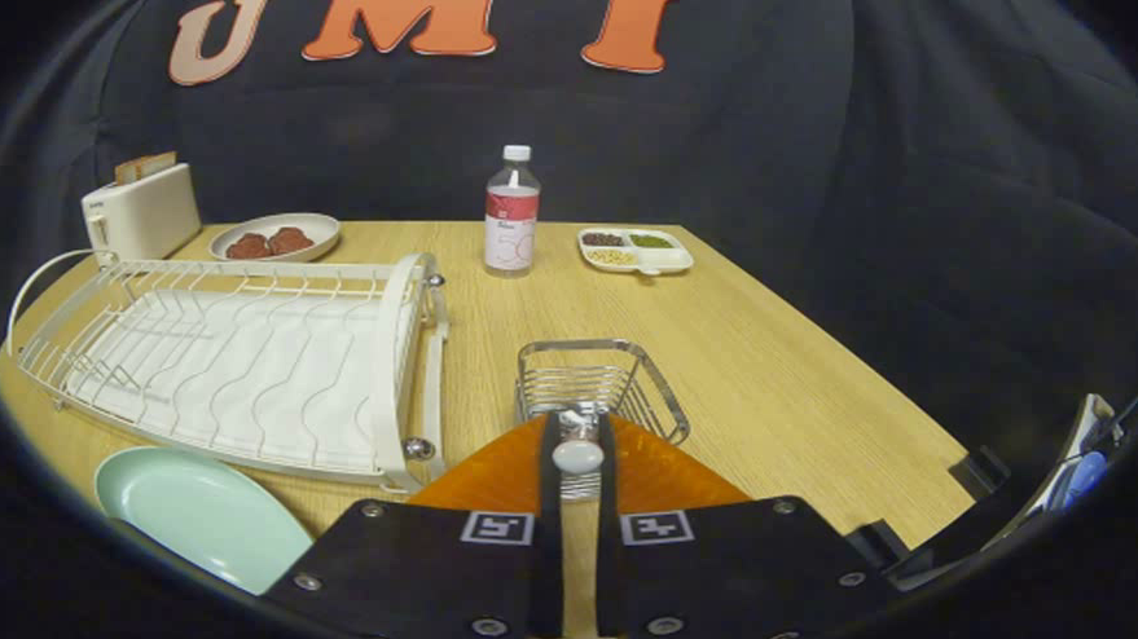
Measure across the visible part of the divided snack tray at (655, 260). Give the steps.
True size: about 16.6 cm
Opposite edges: (578, 244), (691, 257)
Size in pixels = sqrt((691 - 578)^2 + (257 - 244)^2) = 114 px
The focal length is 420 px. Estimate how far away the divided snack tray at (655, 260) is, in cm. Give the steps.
Depth = focal length * true size / size in pixels = 420 * 16.6 / 114 = 61.2 cm
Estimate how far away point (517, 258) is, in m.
0.503
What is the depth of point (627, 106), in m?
0.712
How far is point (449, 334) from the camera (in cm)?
39.0
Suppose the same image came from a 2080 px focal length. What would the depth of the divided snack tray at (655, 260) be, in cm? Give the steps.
Depth = focal length * true size / size in pixels = 2080 * 16.6 / 114 = 302.9 cm
